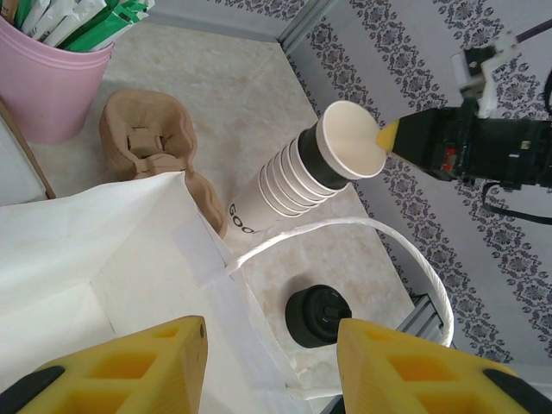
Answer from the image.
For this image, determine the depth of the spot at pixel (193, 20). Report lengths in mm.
It's about 687 mm away.
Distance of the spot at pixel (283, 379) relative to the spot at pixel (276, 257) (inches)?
My estimate is 14.8 in.
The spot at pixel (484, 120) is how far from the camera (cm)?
Around 30.2 cm.
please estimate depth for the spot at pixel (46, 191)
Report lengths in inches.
Looks like 13.6 in.
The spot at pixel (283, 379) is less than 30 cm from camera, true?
yep
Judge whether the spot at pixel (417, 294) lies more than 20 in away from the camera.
yep
